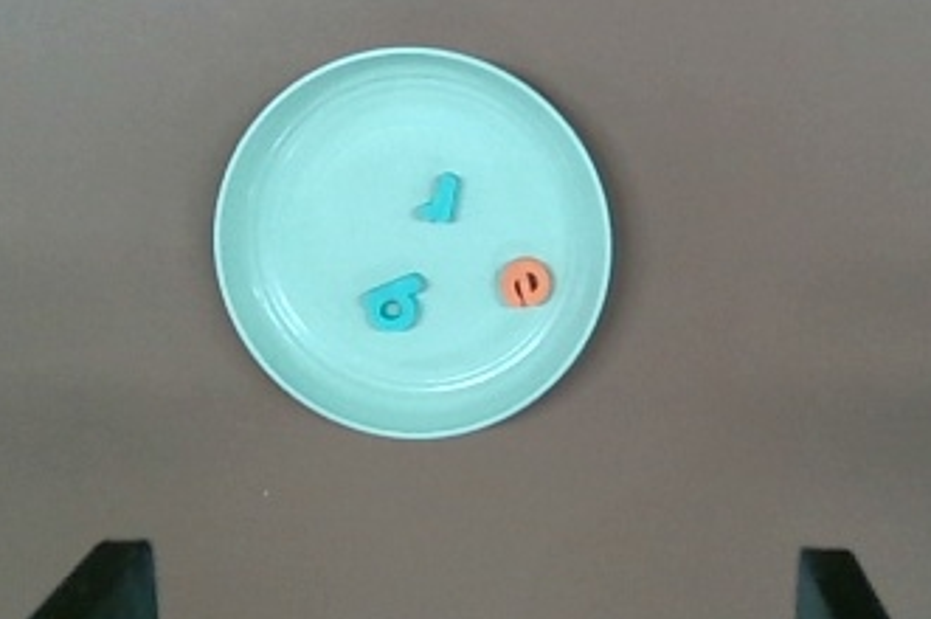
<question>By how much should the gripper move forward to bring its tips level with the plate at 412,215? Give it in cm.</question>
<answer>Something like 39.8 cm.</answer>
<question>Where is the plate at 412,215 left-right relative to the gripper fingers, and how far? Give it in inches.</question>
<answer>I'd say 2.4 in to the left.</answer>
